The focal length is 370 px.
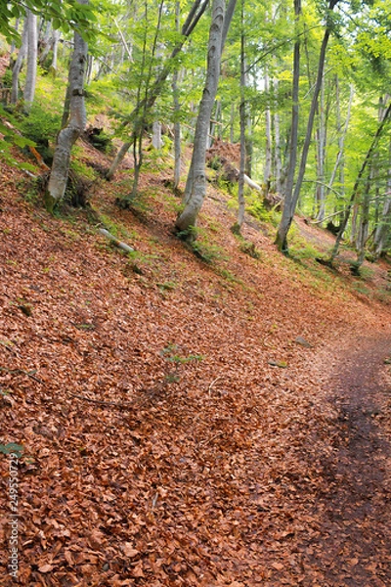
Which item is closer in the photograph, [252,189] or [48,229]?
[48,229]

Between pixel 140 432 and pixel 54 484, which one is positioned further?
pixel 140 432

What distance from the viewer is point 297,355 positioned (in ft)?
28.2

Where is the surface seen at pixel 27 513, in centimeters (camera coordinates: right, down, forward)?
(-128, 167, 281)

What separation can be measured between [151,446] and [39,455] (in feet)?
4.45

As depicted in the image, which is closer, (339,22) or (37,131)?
(37,131)

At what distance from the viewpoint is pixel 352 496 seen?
434 centimetres

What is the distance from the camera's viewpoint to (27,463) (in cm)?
320

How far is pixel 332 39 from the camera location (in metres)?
17.2

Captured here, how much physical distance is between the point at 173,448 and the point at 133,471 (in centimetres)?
73

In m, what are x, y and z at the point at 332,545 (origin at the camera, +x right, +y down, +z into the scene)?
(1.37, 2.51, 3.68)

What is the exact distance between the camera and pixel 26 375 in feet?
13.4

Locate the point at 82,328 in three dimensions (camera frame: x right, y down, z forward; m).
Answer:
(-1.70, 0.52, 5.55)

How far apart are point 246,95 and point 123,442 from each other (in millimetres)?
12519

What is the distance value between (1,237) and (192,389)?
162 inches

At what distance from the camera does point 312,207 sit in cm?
3281

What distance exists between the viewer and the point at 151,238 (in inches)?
404

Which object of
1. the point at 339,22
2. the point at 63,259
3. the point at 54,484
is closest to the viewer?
the point at 54,484

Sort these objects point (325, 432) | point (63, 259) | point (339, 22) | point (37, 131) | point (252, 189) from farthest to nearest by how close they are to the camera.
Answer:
point (252, 189), point (339, 22), point (37, 131), point (63, 259), point (325, 432)

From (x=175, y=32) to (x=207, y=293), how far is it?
21.3ft

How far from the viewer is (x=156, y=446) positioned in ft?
14.3

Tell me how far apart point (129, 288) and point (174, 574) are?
5169mm

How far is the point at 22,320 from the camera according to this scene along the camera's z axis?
15.9 ft
